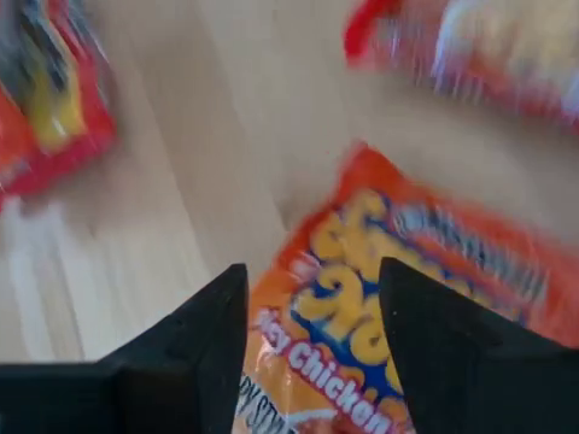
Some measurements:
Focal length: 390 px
Centering the claw on the packet at pixel 554,58 means moving it 9.0 cm right and 6.0 cm up.
The forward offset of the packet at pixel 554,58 from the gripper's fingertips along the gripper's axis is 5.3 cm.
